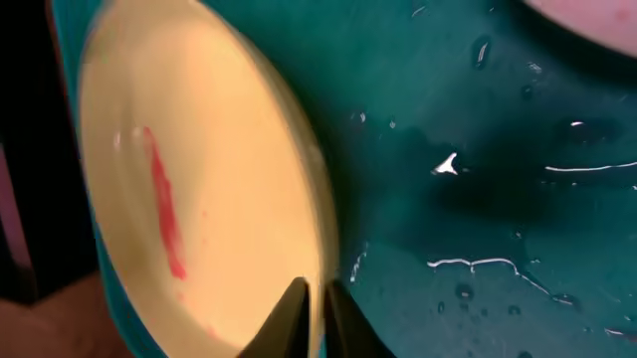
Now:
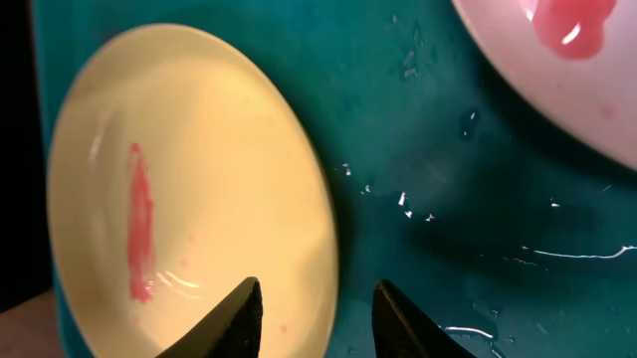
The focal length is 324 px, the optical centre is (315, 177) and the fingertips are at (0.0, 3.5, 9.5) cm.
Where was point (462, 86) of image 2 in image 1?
[472, 14]
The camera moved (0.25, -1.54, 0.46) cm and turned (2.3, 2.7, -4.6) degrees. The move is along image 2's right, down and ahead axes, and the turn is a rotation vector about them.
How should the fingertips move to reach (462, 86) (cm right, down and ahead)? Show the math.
In image 1: (472, 14)
Lens distortion: small
Without the rotation = (472, 14) rotated by (-2.3, -2.7, 4.6) degrees = (462, 45)
Parallax in y = 45 − 86 = -41 px
Pixels from centre = 45 − 177 = -132 px
Depth = (focal length × move down − pixels from centre × move ahead) / parallax = (324 × (-1.54) − (-132) × 0.46) / (-41) = (-498.96 − (-60.72)) / (-41) = -438.24 / (-41) = 10.7 cm
Right of the camera = (x − centre x) × depth / focal length = (462 − 315) × 10.7 / 324 = 4.9 cm
Down from the camera = (y − centre y) × depth / focal length = (86 − 177) × 10.7 / 324 = -3.0 cm
Offset = (right, down, depth) − fingertips = (4.9, -3.0, 10.7) − (0.0, 3.5, 9.5) = (4.9, -6.5, 1.2) cm
Between the fingers? no
